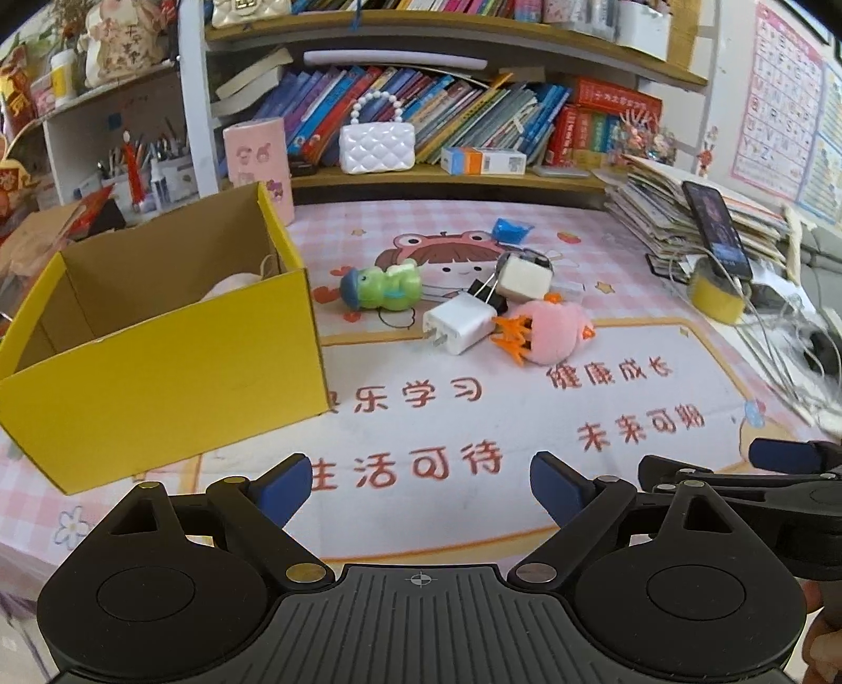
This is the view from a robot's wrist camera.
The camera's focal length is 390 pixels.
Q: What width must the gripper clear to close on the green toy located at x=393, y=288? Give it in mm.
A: approx. 39 mm
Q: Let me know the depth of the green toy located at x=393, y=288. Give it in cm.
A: approx. 35.4 cm
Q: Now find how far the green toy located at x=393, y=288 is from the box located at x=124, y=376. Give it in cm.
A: approx. 24.0 cm
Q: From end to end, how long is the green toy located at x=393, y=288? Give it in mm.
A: approx. 75 mm
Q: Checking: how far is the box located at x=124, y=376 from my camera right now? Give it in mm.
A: approx. 178 mm
